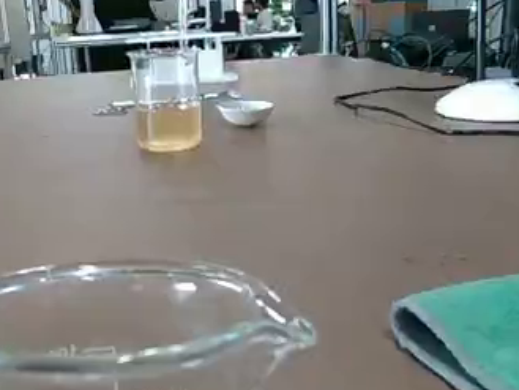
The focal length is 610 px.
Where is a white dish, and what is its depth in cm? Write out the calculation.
Pixel: (238, 112)
Opposite edges: (221, 113), (270, 113)
Apparent size = 270 - 221 = 49 px
Physical size ~ 5.8 cm
Distance from the camera = focal length * physical size / apparent size = 610 * 5.8 / 49 = 72.2 cm
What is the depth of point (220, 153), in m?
0.61
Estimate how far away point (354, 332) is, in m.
0.26
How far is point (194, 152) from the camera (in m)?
0.62
